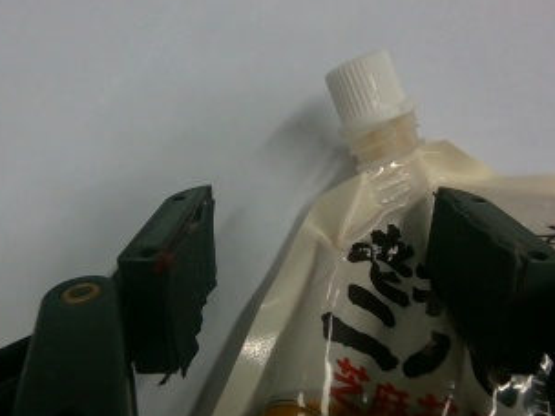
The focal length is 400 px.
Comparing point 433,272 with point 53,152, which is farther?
point 53,152

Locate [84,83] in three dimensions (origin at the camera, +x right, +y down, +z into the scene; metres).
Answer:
(-0.062, -0.041, 0.129)

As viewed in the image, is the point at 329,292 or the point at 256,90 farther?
the point at 256,90

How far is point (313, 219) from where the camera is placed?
102 mm

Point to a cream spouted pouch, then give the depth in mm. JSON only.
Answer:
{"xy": [411, 342], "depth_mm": 85}

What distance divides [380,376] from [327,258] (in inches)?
1.09

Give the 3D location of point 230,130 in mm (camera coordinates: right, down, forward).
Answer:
(-14, -24, 124)

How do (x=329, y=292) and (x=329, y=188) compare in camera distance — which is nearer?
(x=329, y=292)

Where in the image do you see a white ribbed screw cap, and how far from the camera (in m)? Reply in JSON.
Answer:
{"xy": [369, 88], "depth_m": 0.100}

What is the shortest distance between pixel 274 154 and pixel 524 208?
0.071m

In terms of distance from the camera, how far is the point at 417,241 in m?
0.093

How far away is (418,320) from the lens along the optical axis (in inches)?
3.44

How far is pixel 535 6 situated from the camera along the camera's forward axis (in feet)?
0.491

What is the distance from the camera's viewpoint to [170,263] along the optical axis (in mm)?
66

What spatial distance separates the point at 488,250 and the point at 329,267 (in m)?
0.036

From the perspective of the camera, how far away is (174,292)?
68mm

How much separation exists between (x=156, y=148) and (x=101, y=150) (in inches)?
0.64

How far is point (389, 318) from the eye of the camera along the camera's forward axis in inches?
3.43

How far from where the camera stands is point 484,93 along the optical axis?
13.3 centimetres
